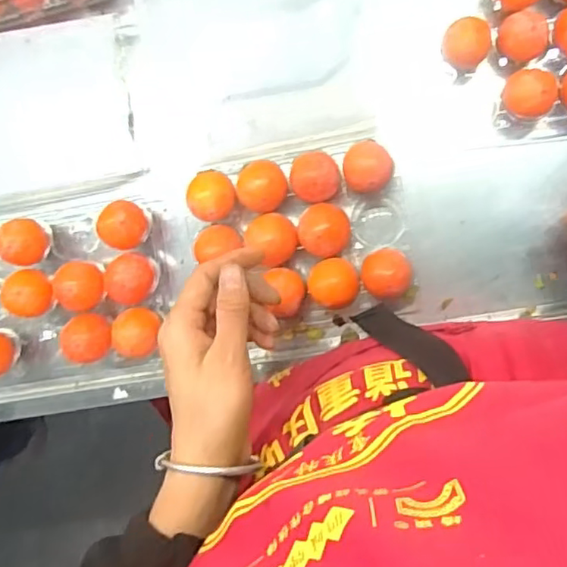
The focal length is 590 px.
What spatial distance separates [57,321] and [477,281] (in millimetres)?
397

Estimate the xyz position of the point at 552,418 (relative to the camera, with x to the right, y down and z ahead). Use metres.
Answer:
(0.113, 0.056, 0.242)

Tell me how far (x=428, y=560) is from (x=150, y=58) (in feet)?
1.558

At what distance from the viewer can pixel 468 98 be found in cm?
51.9

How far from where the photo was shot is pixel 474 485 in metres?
0.226

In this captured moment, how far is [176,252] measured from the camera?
1.897 ft

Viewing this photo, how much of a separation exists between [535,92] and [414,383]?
0.840 feet

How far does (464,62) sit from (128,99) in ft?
0.983

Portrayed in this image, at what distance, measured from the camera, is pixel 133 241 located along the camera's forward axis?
20.73 inches

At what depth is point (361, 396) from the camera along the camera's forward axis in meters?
0.385

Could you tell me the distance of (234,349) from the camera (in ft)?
1.234

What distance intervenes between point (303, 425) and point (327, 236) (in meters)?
0.161

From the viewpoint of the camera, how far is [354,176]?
48.4 centimetres

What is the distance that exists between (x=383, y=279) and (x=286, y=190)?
4.55 inches

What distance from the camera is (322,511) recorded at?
240 millimetres

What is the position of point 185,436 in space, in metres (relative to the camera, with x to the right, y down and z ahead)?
(-0.058, 0.092, 0.372)

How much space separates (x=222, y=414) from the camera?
0.369 meters

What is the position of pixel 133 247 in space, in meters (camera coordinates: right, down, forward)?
(-0.129, -0.034, 0.530)
